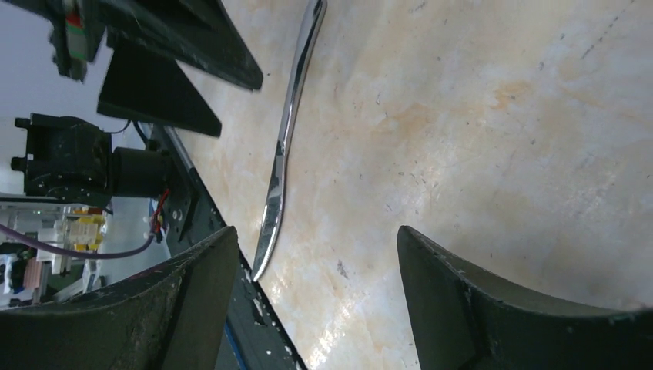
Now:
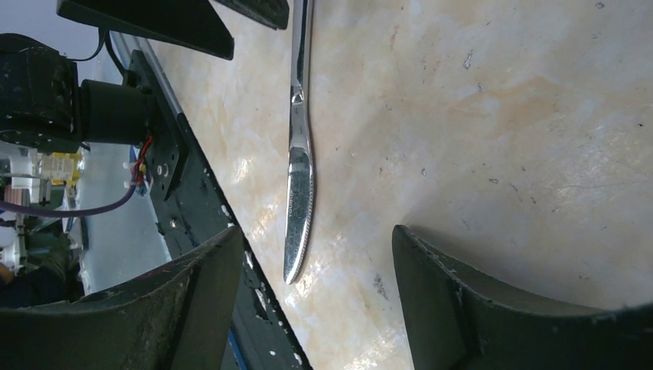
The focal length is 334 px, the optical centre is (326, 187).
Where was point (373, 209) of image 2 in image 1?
[332, 211]
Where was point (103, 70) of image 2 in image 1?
[130, 142]
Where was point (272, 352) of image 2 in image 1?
[269, 351]
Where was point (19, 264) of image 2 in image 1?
hidden
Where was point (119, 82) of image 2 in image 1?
[143, 148]
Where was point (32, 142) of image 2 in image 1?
[75, 196]
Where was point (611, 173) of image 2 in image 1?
[459, 155]
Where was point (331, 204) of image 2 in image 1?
[305, 214]
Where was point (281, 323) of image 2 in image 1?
[274, 323]
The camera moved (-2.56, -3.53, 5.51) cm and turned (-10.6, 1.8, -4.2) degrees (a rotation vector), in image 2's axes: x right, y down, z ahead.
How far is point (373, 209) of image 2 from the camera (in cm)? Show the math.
In image 1: (332, 211)
Lens distortion: small
Without the rotation = (332, 211) rotated by (10.6, -1.8, 4.2) degrees = (322, 149)
Disparity in y = 149 − 209 = -60 px
Pixels from centre = 149 − 187 = -38 px
Depth = (focal length × move down − pixels from centre × move ahead) / disparity = (334 × (-3.53) − (-38) × 5.51) / (-60) = (-1179.02 − (-209.38)) / (-60) = -969.64 / (-60) = 16.2 cm
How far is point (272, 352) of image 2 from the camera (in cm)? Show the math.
In image 1: (269, 351)
Lens distortion: small
Without the rotation = (269, 351) rotated by (10.6, -1.8, 4.2) degrees = (253, 276)
Disparity in y = 276 − 352 = -76 px
Pixels from centre = 276 − 187 = 89 px
Depth = (focal length × move down − pixels from centre × move ahead) / disparity = (334 × (-3.53) − 89 × 5.51) / (-76) = (-1179.02 − 490.39) / (-76) = -1669.41 / (-76) = 22.0 cm
